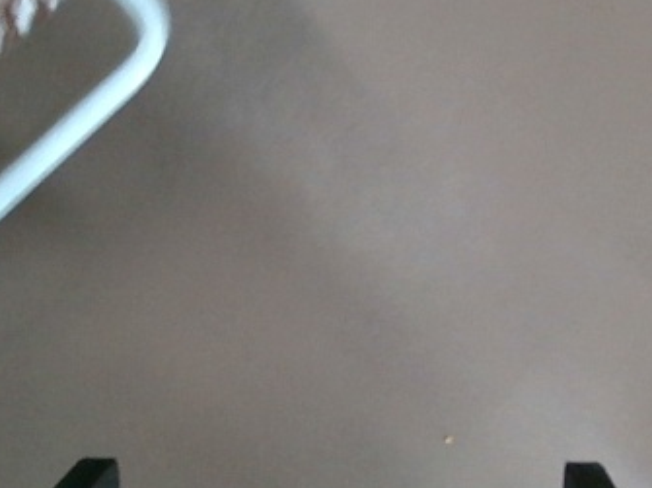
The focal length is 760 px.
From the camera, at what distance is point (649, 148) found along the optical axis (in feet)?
1.513

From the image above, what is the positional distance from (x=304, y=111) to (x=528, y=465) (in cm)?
27.7

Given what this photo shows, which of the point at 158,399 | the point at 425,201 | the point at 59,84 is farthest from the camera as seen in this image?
the point at 425,201

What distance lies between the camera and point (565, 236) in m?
0.452

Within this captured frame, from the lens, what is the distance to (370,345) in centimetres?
41.6

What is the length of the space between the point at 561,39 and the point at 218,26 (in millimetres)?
197

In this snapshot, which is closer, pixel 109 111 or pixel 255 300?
pixel 109 111

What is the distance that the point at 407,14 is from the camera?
378mm

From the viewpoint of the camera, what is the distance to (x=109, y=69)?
332 millimetres

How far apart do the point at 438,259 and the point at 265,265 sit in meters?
0.101

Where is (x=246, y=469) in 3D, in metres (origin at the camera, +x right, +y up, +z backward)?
(-0.041, -0.119, -0.403)

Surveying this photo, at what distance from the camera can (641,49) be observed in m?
0.441

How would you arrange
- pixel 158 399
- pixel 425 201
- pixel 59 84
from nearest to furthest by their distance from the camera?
pixel 59 84 → pixel 158 399 → pixel 425 201

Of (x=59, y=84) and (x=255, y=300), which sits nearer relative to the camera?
(x=59, y=84)

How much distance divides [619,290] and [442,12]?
0.725ft

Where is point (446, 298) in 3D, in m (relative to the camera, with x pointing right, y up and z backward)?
(0.069, -0.031, -0.427)

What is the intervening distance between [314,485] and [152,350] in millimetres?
125

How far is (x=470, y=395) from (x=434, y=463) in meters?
0.046

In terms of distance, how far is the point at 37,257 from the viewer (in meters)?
0.340

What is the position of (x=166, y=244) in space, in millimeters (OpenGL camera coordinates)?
(-74, 0, -360)

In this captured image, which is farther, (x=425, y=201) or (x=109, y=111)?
(x=425, y=201)

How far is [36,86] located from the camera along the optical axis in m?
0.323

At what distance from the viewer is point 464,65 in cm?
39.7
